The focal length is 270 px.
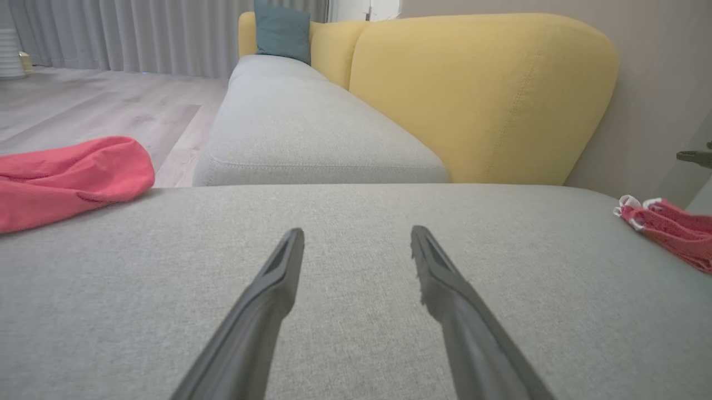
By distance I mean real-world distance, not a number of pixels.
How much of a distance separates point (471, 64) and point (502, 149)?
22.1 centimetres

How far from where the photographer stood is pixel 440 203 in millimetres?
366

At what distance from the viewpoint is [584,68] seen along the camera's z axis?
530 mm

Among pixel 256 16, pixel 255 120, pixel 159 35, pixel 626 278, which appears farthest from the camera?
pixel 159 35

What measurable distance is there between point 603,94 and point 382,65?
735 mm

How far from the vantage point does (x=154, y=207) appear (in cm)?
27.9

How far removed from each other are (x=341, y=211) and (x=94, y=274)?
0.218 m

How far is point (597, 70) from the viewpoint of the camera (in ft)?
1.784

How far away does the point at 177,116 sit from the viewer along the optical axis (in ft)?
5.619

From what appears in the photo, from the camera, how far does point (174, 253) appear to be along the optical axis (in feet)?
0.727

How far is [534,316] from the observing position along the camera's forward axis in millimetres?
212

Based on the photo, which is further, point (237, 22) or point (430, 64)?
point (237, 22)

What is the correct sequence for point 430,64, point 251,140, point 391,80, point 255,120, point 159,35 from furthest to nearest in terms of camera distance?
point 159,35
point 391,80
point 430,64
point 255,120
point 251,140

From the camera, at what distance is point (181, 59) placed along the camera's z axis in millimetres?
2887

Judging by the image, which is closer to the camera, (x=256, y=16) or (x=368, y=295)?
(x=368, y=295)

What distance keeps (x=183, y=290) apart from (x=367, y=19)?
2362 millimetres

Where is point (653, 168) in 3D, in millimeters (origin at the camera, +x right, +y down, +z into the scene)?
(646, -97, 555)

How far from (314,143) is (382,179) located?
0.165 metres

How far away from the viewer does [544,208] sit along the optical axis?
0.402 metres

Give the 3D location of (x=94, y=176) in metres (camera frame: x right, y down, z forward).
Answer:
(-0.274, -0.037, 0.273)

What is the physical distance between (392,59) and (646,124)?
76.7cm

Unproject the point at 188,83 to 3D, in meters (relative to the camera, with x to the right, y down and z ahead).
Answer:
(-1.653, -1.277, 2.624)

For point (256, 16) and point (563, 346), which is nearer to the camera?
point (563, 346)
